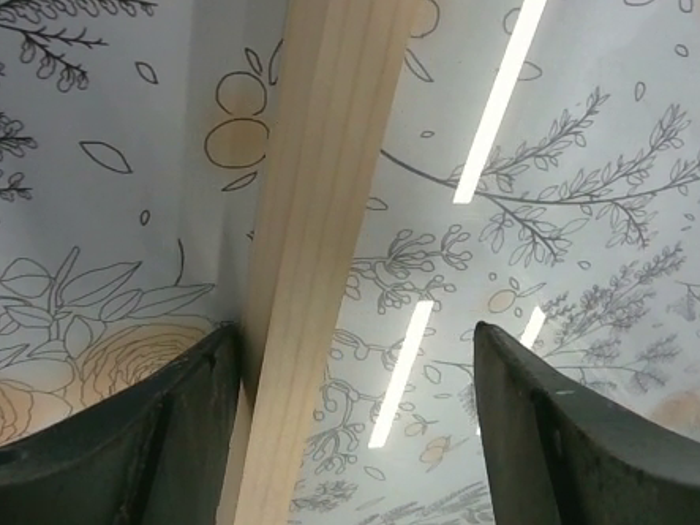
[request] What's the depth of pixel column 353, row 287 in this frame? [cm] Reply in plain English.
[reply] The z-distance from the camera to pixel column 353, row 287 is 15.5cm.
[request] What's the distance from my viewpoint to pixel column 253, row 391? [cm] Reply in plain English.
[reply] Pixel column 253, row 391 has a depth from the camera of 13.8cm.
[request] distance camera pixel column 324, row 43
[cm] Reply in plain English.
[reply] The distance from the camera to pixel column 324, row 43 is 10.1cm.
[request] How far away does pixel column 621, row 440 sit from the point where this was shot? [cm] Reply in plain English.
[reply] The distance between the lens and pixel column 621, row 440 is 7.9cm.
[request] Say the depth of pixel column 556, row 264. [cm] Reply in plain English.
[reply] The depth of pixel column 556, row 264 is 17.7cm.
